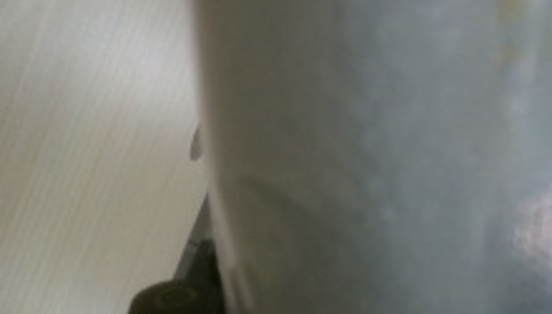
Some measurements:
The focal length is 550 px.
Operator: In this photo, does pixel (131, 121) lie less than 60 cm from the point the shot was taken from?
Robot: yes
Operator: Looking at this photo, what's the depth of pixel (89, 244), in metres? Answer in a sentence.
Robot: Pixel (89, 244) is at a depth of 0.355 m.
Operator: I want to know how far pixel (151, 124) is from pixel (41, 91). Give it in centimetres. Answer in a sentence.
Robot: Going straight from pixel (151, 124) to pixel (41, 91) covers 13.4 cm.
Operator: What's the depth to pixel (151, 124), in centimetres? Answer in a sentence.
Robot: Pixel (151, 124) has a depth from the camera of 37.7 cm.
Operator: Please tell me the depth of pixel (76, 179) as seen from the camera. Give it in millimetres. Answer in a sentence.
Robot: The distance from the camera to pixel (76, 179) is 306 mm.
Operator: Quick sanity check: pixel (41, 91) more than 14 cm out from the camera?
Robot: yes
